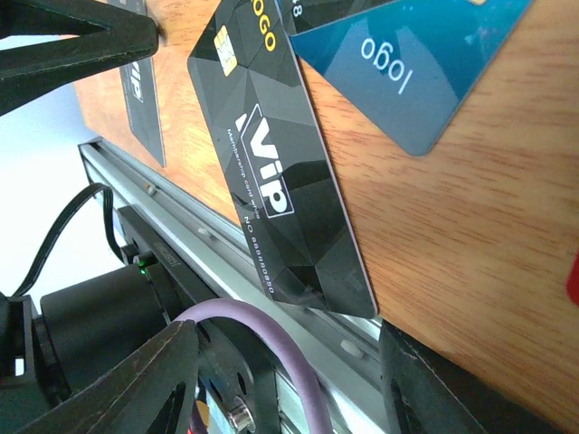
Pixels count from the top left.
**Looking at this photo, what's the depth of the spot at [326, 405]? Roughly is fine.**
0.10 metres

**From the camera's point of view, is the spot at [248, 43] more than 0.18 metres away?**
no

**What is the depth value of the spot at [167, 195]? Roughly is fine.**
0.26 metres

